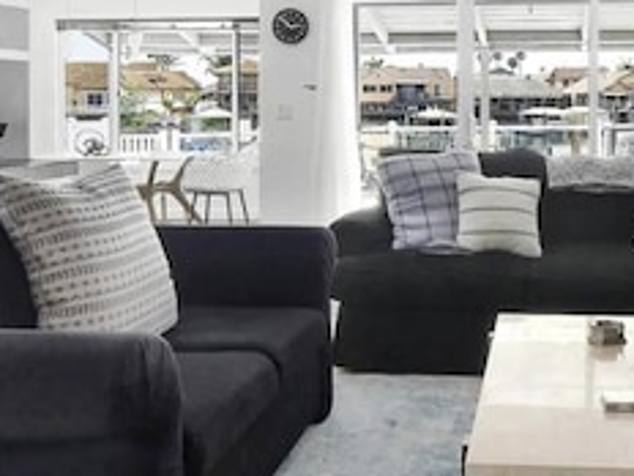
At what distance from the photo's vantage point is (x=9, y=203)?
236 centimetres

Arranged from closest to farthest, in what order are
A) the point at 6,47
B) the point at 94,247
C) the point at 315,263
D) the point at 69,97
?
the point at 94,247, the point at 315,263, the point at 6,47, the point at 69,97

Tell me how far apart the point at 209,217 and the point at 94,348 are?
6521 millimetres

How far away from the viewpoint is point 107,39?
29.3 feet

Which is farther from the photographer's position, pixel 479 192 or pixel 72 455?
pixel 479 192

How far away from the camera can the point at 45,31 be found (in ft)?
29.0

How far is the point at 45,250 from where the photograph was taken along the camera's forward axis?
92.2 inches

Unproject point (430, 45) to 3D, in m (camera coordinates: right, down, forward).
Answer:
(0.82, -1.41, 6.20)

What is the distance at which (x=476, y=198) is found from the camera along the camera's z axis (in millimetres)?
3984

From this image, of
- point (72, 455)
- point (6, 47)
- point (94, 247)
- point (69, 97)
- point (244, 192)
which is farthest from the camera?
point (69, 97)

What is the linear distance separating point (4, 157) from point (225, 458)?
3218 mm

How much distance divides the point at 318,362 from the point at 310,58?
3322 millimetres

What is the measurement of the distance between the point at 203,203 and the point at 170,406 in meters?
7.01

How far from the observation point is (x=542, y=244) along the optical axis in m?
4.14

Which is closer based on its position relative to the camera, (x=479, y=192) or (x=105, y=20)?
(x=479, y=192)

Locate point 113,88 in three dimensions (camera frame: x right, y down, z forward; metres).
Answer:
(-1.93, -1.50, 9.01)

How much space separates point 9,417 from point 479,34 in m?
4.73

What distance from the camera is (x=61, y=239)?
7.76 ft

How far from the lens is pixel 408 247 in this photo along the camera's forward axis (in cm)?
403

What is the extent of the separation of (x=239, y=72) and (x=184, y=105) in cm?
69

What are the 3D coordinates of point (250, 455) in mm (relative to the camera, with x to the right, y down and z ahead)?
(-154, 558, 2446)

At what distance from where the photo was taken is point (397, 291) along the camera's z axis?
147 inches
